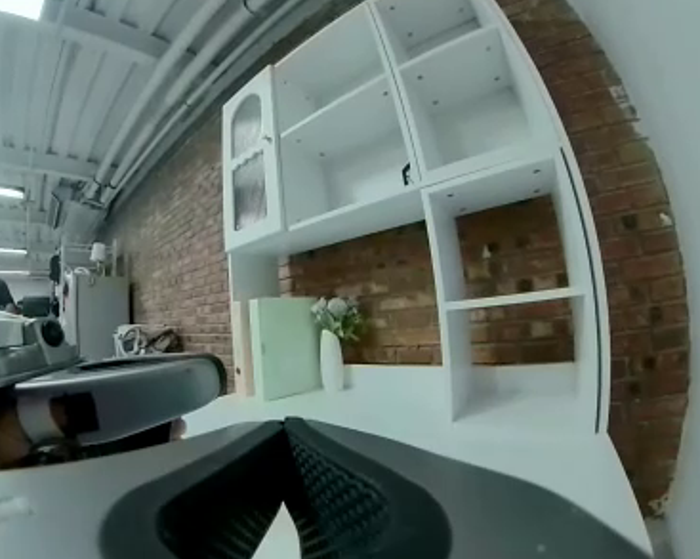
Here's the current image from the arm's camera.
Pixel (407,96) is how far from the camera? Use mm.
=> 649 mm.
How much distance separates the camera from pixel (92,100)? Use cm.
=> 159.5 cm.
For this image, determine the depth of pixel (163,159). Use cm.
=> 213.6 cm.
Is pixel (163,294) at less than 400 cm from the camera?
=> Yes.
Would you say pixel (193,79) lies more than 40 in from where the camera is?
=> Yes.
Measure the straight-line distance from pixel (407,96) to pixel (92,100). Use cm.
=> 268.7 cm.
